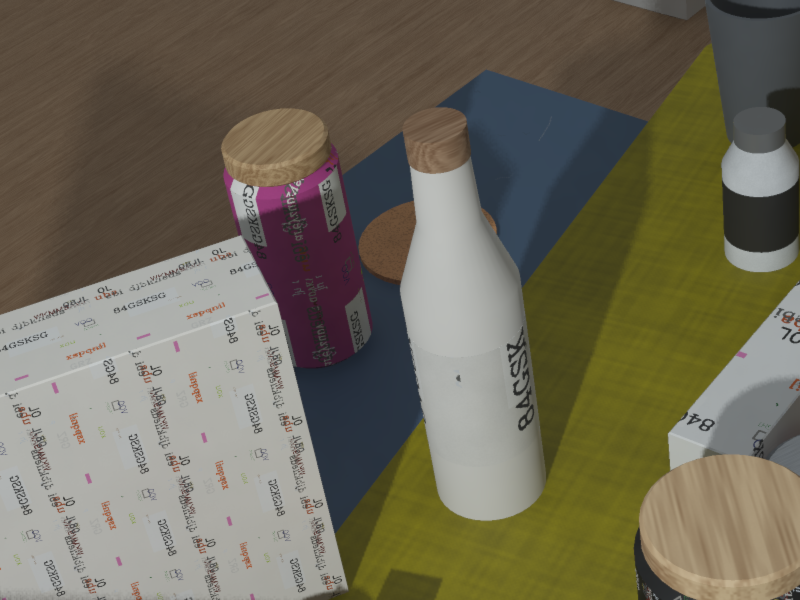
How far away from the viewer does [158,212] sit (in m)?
2.51

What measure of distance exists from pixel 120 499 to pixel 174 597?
0.07m

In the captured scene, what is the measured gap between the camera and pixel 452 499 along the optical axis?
88.9cm

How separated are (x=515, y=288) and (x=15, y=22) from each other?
244.6 centimetres

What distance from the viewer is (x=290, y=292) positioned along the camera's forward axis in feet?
3.17

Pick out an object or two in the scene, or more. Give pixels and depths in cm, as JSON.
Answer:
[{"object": "bottle", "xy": [760, 193], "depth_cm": 98.0}]

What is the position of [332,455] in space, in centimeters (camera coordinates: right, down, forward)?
(-3.8, 8.8, 94.6)

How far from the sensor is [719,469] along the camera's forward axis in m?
0.73

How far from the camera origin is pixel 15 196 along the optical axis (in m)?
2.61

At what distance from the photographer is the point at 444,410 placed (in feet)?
2.77

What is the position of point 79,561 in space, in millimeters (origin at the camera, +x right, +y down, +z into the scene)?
(-151, 124, 787)

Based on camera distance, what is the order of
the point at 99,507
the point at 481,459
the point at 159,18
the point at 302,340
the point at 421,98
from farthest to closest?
the point at 159,18 > the point at 421,98 > the point at 302,340 > the point at 481,459 > the point at 99,507

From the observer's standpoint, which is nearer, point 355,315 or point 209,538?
point 209,538

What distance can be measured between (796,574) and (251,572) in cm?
28.0

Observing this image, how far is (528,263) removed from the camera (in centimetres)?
105.8

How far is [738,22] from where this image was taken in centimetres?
104.6

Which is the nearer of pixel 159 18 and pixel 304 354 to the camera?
pixel 304 354

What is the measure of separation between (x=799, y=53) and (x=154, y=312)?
505 mm
